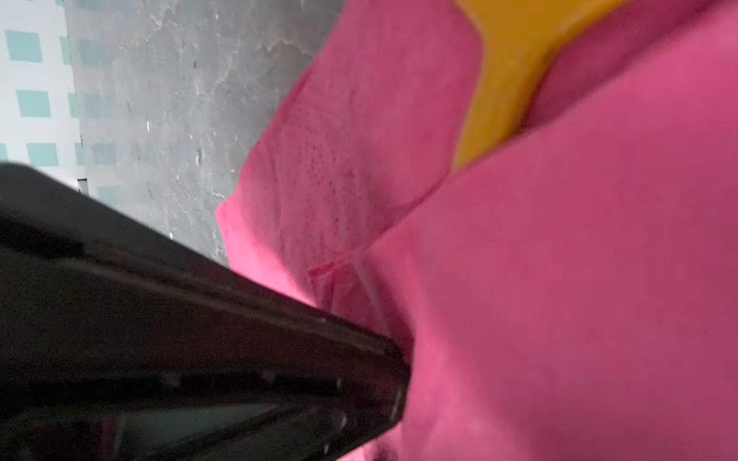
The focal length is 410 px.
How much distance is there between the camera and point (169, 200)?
8.51 inches

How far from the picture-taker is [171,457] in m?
0.08

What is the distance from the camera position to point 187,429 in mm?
79

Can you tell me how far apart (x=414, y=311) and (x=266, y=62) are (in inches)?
3.19

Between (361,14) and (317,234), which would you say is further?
(317,234)

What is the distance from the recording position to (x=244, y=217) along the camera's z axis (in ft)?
0.43

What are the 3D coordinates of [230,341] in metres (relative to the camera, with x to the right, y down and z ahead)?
(-0.020, 0.015, 0.058)

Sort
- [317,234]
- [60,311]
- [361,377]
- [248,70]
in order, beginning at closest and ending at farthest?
[60,311]
[361,377]
[317,234]
[248,70]

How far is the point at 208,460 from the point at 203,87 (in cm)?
12.6

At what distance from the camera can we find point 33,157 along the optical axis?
51.8 cm

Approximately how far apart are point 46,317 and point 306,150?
65mm

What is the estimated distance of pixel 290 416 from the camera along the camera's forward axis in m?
0.08

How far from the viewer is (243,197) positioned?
0.433 feet

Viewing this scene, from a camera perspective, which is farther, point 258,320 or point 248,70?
point 248,70

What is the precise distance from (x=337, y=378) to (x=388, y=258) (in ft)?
0.08

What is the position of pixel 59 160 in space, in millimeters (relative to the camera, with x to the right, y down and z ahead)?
(-409, -85, 536)

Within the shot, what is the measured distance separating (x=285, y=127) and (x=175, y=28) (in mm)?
102

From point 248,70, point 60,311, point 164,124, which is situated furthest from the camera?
point 164,124

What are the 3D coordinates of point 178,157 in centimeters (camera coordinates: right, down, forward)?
(-9.0, -3.2, 19.3)

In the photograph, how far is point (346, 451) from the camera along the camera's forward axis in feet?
0.26

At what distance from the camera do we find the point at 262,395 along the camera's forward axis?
0.06m
